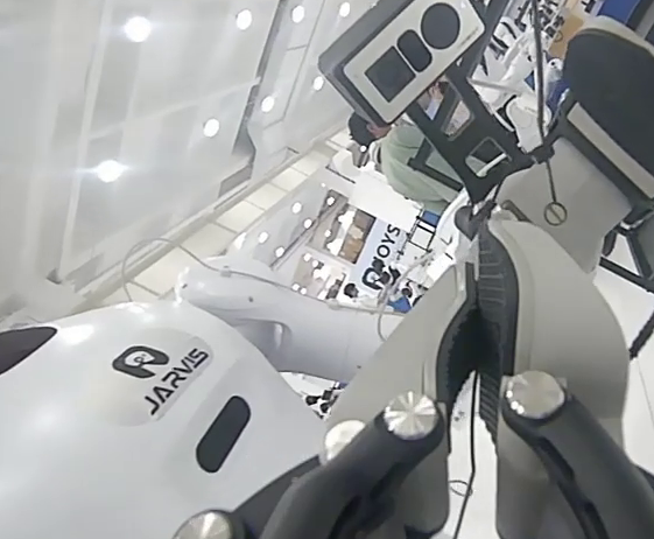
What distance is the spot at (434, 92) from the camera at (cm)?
The spot at (434, 92) sits about 25.9 cm away.
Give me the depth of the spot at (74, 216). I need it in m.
Maybe 5.306 m.
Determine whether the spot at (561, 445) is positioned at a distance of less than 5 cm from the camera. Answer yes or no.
No
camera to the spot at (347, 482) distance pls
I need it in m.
0.079 m.
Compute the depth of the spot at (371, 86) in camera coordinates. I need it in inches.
Around 9.4 in.
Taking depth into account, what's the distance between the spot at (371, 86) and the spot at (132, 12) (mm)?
5109 mm
